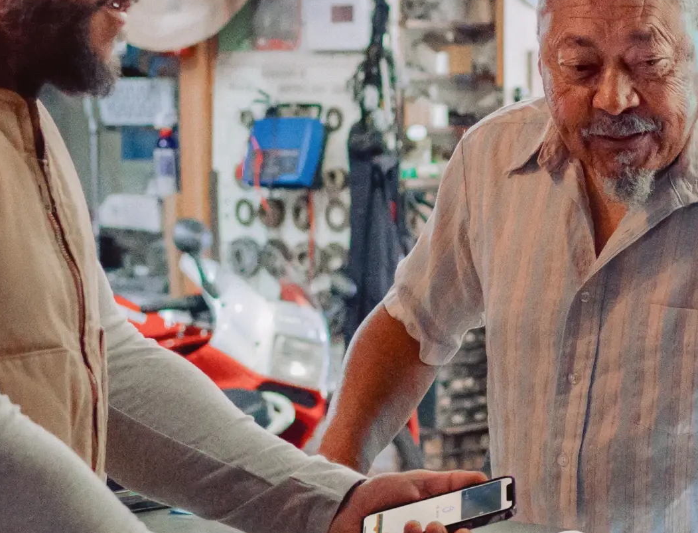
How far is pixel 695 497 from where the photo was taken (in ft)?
7.54

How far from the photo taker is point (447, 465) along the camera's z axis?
26.5 feet

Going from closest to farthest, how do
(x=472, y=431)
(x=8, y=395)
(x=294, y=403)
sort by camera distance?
(x=8, y=395) < (x=294, y=403) < (x=472, y=431)

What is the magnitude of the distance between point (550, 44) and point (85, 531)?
117 centimetres

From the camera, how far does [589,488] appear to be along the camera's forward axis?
2347 mm

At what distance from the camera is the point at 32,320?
1571 mm

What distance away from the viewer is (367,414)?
2.57 meters

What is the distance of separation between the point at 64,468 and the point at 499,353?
114cm

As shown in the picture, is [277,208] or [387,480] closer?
[387,480]

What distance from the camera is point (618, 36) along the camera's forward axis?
224 cm

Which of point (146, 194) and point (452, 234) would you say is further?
point (146, 194)

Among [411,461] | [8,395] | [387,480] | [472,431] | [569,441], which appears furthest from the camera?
[472,431]

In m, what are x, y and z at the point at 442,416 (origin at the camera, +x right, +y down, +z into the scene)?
(0.46, 0.73, 7.94)

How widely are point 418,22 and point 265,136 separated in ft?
3.17

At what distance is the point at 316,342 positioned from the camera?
6037 mm

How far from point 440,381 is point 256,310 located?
6.64 ft

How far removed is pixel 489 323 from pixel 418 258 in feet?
0.69

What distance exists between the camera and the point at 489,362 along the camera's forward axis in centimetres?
253

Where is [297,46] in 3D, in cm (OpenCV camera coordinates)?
(-26, -110, 817)

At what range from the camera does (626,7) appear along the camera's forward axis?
224cm

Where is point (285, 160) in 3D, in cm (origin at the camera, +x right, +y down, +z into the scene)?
(-31, -52, 800)

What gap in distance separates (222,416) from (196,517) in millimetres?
422

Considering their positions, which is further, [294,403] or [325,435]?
[294,403]
